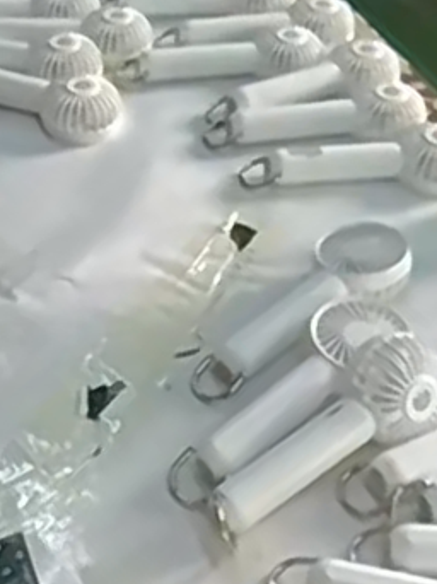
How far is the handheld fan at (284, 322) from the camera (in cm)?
61.2
